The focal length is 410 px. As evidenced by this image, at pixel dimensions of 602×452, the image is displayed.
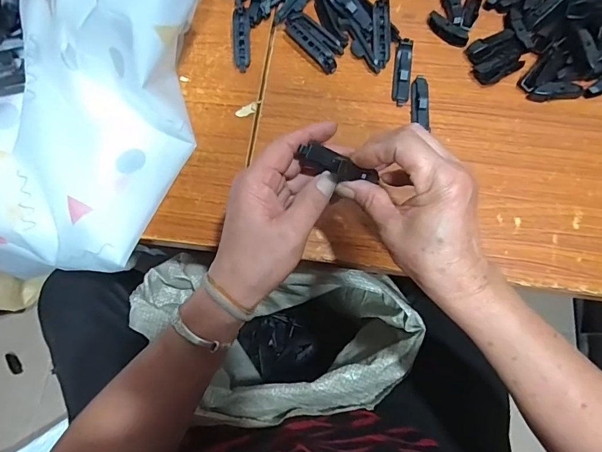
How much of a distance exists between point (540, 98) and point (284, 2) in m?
0.303

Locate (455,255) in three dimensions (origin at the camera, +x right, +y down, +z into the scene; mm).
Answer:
(103, 19, 271)

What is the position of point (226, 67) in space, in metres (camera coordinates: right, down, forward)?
(-0.084, -0.180, 0.464)

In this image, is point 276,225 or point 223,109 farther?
point 223,109

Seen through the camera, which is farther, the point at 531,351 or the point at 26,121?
the point at 26,121

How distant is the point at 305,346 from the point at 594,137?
0.536 metres

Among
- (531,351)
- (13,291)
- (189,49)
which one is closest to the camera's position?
(531,351)

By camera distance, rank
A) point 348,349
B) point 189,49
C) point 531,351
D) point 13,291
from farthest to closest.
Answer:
point 13,291, point 348,349, point 189,49, point 531,351

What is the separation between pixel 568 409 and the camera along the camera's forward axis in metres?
0.266

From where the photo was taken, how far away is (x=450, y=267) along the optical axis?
273mm

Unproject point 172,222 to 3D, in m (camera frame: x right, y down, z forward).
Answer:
(-0.132, -0.003, 0.422)

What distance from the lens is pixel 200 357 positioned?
1.016 ft

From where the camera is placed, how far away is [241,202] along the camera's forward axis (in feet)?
0.955

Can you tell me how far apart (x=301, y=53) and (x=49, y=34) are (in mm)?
269

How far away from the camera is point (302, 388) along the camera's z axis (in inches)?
17.32

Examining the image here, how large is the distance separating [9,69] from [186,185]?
235 mm

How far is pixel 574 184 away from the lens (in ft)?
1.355

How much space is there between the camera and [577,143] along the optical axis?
0.422 meters

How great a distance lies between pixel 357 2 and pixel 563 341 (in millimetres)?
388

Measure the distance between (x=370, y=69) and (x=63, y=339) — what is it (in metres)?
0.485

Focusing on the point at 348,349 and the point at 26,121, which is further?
the point at 348,349

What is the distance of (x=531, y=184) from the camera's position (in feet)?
1.371

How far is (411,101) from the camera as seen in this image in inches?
17.41
